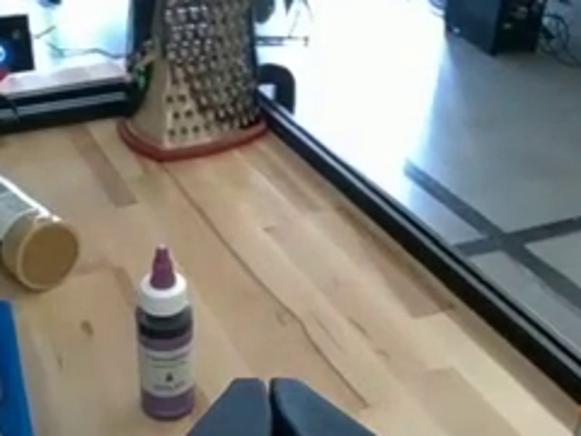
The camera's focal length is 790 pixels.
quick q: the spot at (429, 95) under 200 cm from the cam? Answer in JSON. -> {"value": false}
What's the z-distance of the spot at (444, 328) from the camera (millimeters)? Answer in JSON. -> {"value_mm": 591}
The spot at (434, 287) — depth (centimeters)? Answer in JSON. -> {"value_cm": 63.8}
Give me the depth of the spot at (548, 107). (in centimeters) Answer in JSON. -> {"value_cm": 322.6}
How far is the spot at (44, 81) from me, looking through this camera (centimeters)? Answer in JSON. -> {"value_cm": 95.2}
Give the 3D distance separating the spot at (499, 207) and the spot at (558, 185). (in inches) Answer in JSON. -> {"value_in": 10.6}
